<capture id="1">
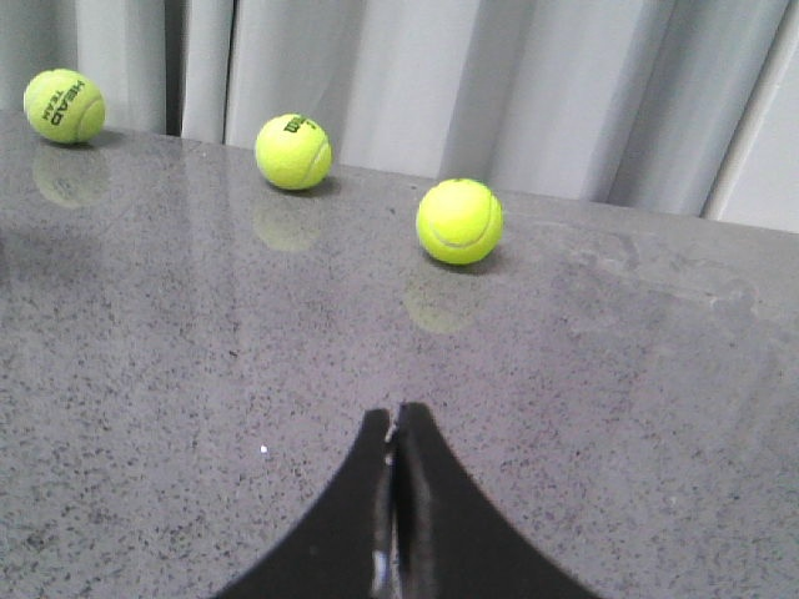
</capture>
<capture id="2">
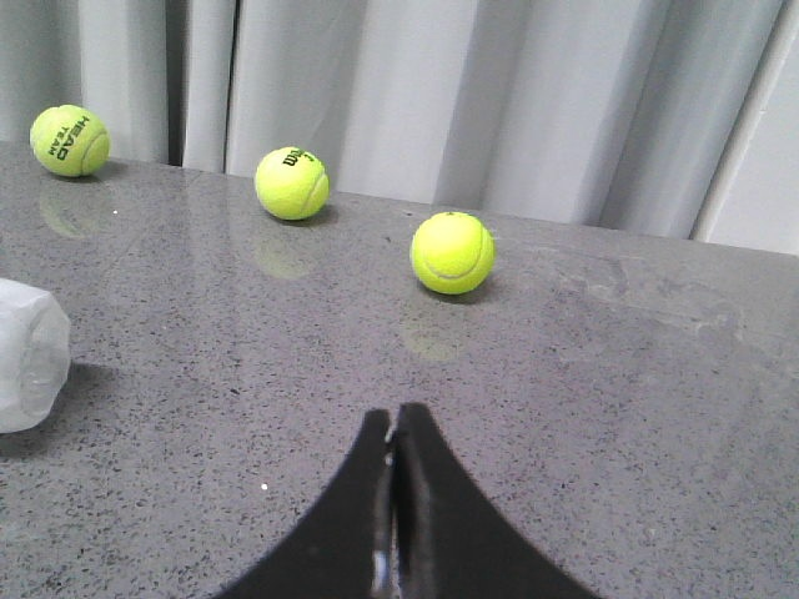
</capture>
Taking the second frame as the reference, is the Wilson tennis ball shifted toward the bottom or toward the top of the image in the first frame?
toward the top

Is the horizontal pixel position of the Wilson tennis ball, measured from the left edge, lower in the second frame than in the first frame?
no

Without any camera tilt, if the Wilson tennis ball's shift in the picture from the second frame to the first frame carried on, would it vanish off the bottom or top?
top

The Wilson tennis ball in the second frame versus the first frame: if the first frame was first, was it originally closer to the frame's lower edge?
no

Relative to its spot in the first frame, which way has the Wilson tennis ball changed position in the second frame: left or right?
right

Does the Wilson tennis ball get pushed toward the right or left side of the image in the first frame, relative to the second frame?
left

